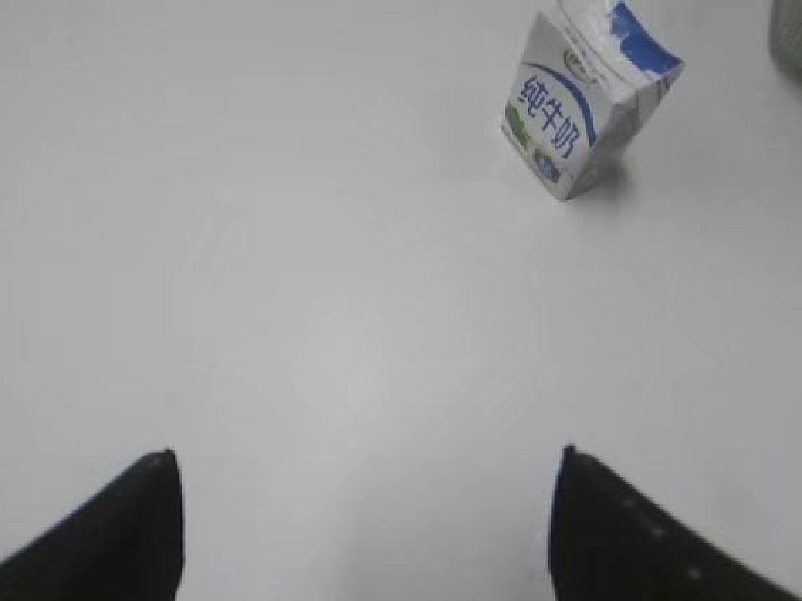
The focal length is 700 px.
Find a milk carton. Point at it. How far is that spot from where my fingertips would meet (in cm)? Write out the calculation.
Where the fingertips would meet: at (361, 501), depth ≈ 12.0 cm
Milk carton: at (595, 77), depth ≈ 31.2 cm
Forward = object depth − fingertip depth = 31.2 − 12.0 = 19.2 cm
Right of the fingertips ≈ 10.8 cm
Down from the fingertips ≈ -13.8 cm
Straight-line distance = √(forward² + right² + down²) = √(19.2² + 10.8² + (-13.8)²) = 26.0 cm
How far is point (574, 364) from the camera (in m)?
0.376
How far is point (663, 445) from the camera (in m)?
0.361
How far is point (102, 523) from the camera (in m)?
0.092
